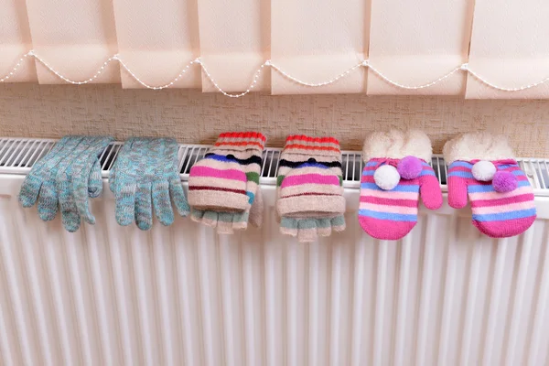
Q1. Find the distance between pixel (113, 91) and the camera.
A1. 1.44m

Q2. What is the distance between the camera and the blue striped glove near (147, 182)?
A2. 1.34m

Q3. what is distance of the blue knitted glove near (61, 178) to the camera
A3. 1.36m

